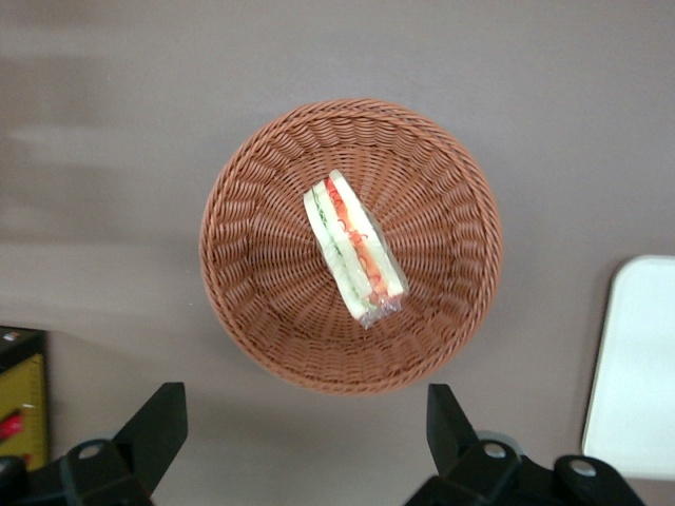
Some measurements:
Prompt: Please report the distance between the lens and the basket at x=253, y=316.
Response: 436 mm.

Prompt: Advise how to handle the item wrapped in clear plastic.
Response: Grip it gently to avoid squashing it

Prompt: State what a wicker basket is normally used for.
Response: Holding or carrying items

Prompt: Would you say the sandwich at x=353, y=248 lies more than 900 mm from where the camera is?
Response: No.

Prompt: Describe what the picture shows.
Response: A plastic-wrapped sandwich sits in a round brown wicker basket on a grey surface, with black gripper fingers at the bottom, part of a white object on the right and part of a black and yellow object on the left.

